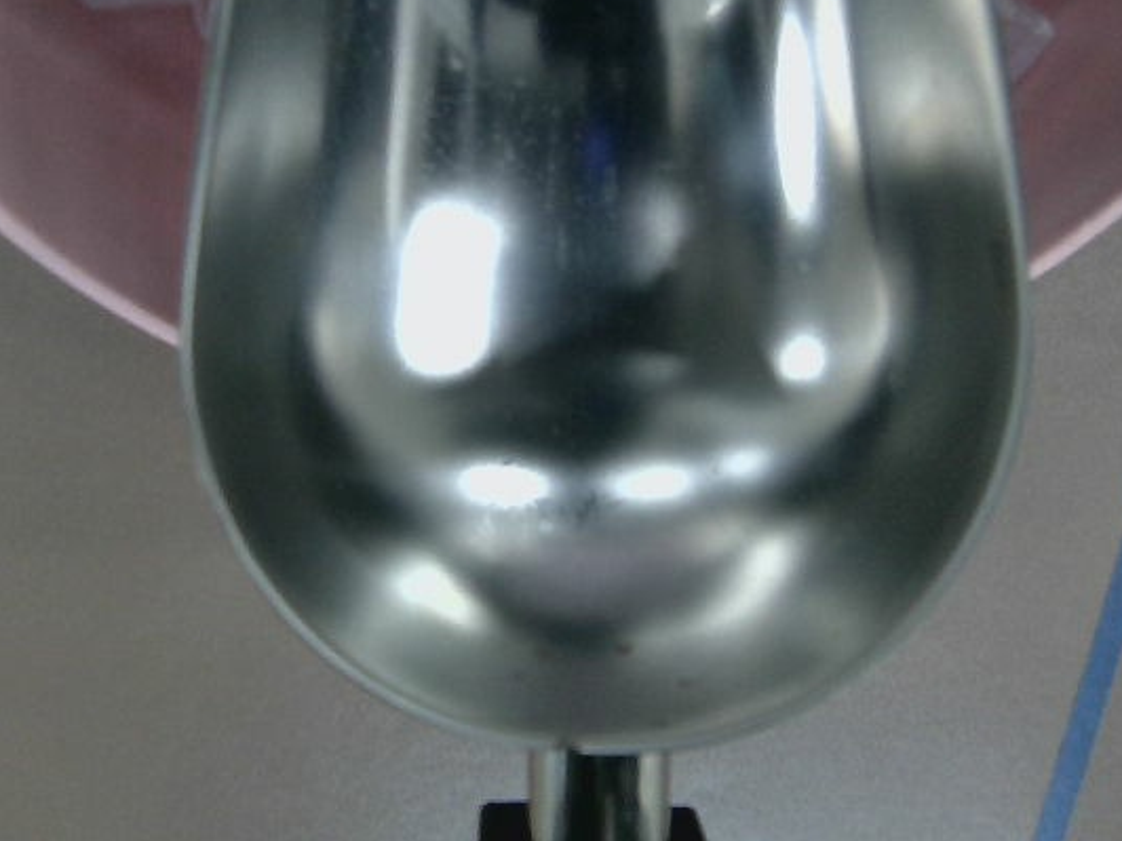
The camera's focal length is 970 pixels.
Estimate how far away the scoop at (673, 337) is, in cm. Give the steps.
Actual size ~ 10.5 cm
Edge pixels: (186, 339), (1023, 336)
Apparent size = sqrt((1023 - 186)**2 + (339 - 336)**2) = 837 px
Distance = focal length * actual size / apparent size = 970 * 10.5 / 837 = 12.2 cm
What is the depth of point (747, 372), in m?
0.12
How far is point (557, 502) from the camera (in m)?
0.12
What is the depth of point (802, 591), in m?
0.12
